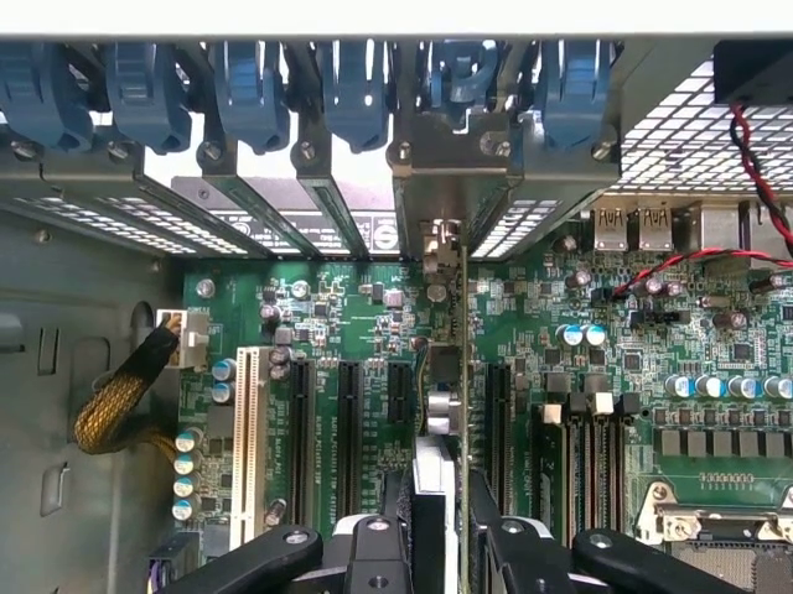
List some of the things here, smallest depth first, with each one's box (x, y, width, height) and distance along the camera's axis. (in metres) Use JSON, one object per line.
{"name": "blue plastic latch", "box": [535, 41, 76, 109], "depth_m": 0.087}
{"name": "blue plastic latch", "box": [318, 41, 70, 112], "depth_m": 0.089}
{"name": "blue plastic latch", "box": [214, 41, 76, 114], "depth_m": 0.090}
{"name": "blue plastic latch", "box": [107, 42, 85, 113], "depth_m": 0.090}
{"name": "blue plastic latch", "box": [0, 42, 93, 110], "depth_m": 0.091}
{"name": "blue plastic latch", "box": [429, 40, 69, 90], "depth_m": 0.093}
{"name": "white PCI slot", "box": [229, 346, 41, 203], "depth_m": 0.197}
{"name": "cylindrical capacitor", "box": [727, 376, 33, 24], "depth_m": 0.197}
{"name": "cylindrical capacitor", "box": [695, 375, 31, 23], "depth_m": 0.198}
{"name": "cylindrical capacitor", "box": [763, 376, 30, 24], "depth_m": 0.198}
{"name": "cylindrical capacitor", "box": [172, 495, 29, 26], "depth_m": 0.199}
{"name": "cylindrical capacitor", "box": [711, 312, 37, 18], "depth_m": 0.200}
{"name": "black PCIe slot", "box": [484, 364, 28, 150], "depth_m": 0.202}
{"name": "cylindrical capacitor", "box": [173, 449, 30, 26], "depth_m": 0.202}
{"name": "cylindrical capacitor", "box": [555, 324, 29, 22], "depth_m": 0.202}
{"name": "cylindrical capacitor", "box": [175, 427, 28, 26], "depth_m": 0.203}
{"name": "cylindrical capacitor", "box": [211, 382, 24, 23], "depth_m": 0.204}
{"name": "cylindrical capacitor", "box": [211, 359, 26, 23], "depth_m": 0.205}
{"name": "black PCIe slot", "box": [336, 361, 28, 158], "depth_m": 0.206}
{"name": "black PCIe slot", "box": [289, 361, 26, 165], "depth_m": 0.207}

